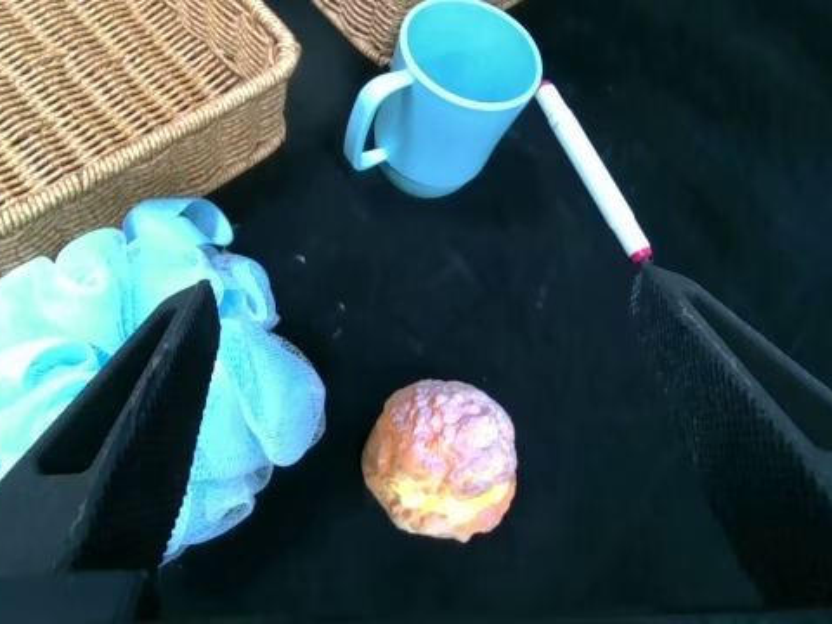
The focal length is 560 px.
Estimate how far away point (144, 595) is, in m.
0.060
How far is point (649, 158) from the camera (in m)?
0.428
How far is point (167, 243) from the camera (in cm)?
22.1
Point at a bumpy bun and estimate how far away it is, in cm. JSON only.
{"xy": [437, 456], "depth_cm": 24.8}
